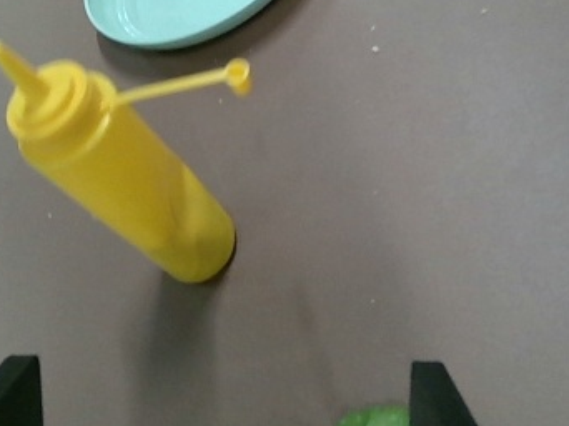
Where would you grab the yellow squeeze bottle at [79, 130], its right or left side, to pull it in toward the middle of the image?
right
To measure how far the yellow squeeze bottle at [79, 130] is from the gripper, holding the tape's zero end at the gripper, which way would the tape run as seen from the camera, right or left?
left
